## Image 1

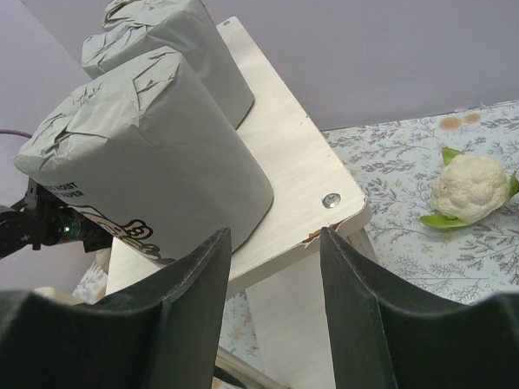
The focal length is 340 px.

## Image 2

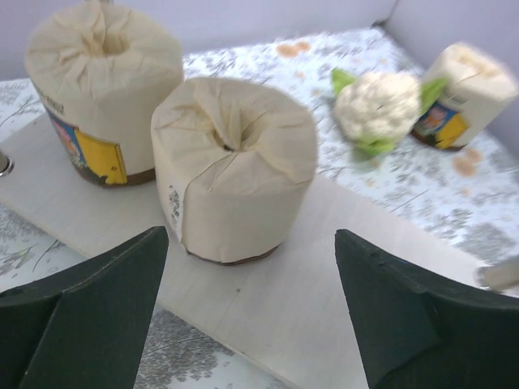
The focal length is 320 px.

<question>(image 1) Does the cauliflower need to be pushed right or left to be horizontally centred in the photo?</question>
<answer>left</answer>
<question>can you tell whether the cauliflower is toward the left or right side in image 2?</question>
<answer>right</answer>
